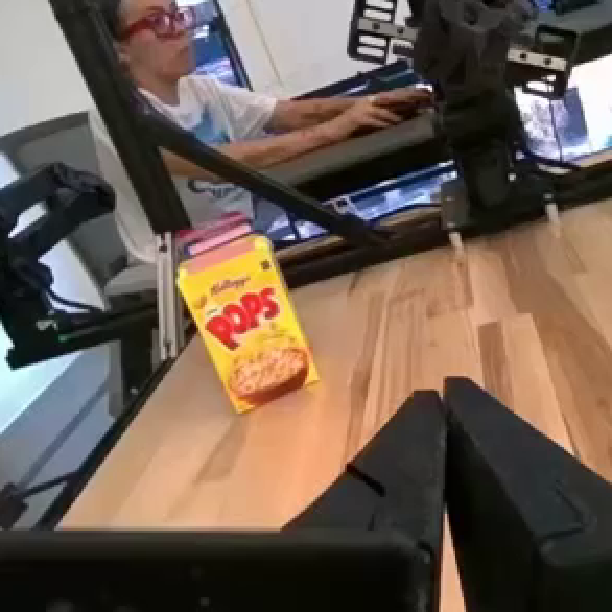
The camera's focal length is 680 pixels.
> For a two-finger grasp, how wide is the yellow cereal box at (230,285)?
That'd be about 6.9 cm.
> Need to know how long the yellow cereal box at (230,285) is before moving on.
Approximately 12.8 cm.
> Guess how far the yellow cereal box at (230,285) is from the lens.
Close to 51.7 cm.
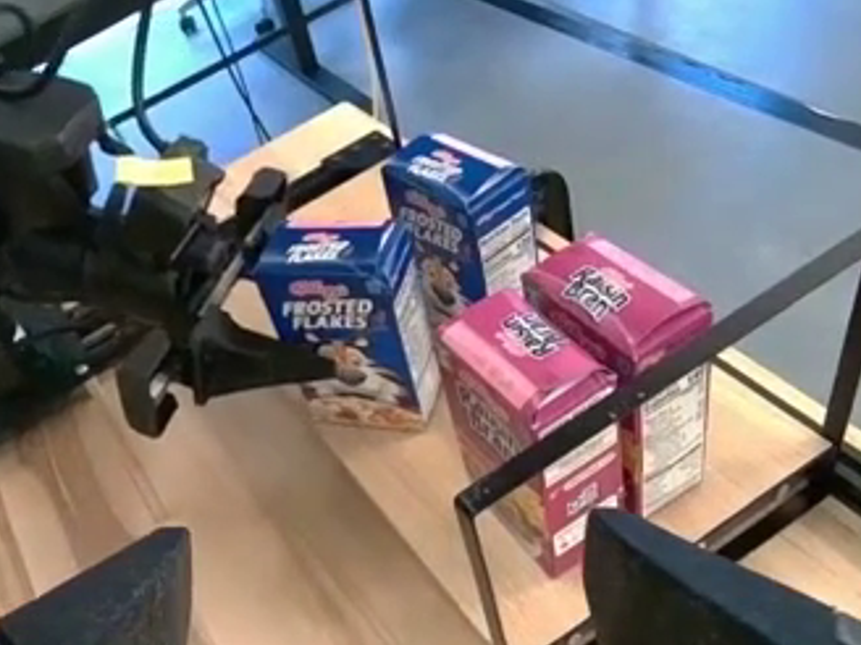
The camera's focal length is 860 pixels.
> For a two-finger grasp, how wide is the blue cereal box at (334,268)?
That'd be about 7.6 cm.
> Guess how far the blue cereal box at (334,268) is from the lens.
Close to 42.4 cm.
